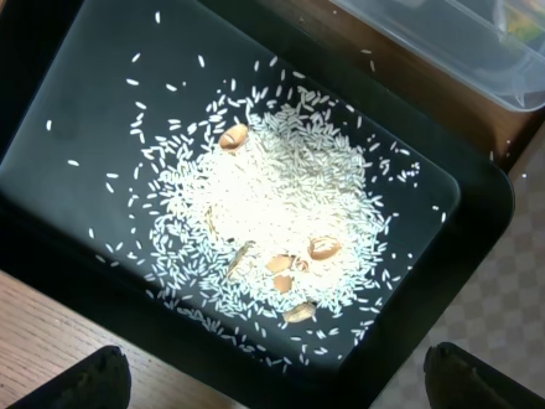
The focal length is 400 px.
range to the black tray seen at column 19, row 217 from gripper tips: 21.9 centimeters
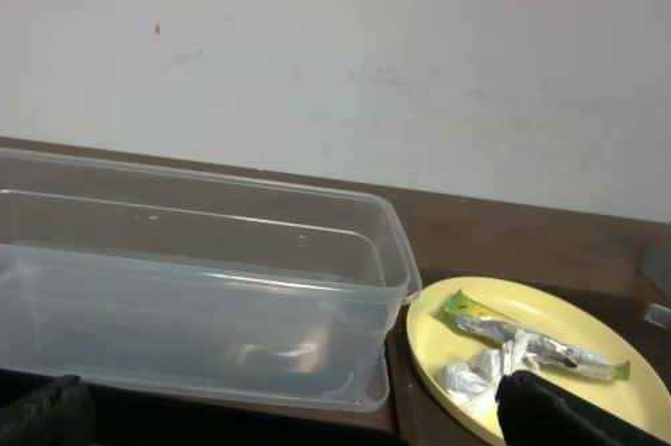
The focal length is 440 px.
range to the yellow plate seen at column 636, row 398 from gripper tips: 33.8 centimeters
